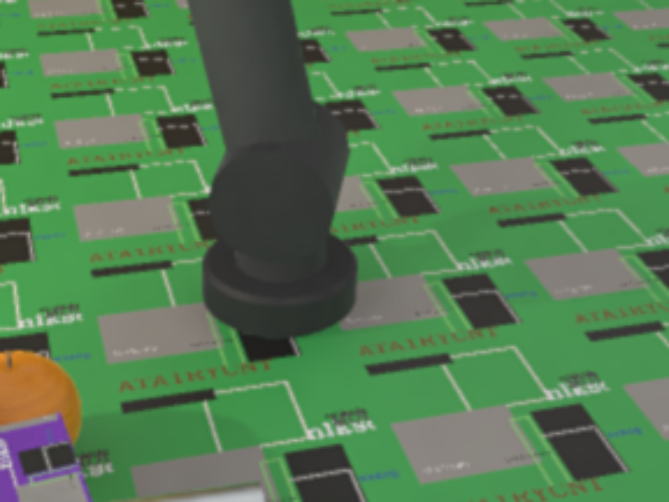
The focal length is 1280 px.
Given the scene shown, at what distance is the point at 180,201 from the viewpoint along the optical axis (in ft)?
3.644

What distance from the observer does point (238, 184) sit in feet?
2.902

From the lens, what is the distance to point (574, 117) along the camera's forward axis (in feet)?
4.219

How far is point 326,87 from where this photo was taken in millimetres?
1330

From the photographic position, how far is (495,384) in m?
0.900

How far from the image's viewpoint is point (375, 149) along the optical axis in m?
1.208

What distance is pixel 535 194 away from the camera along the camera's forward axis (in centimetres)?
114.3
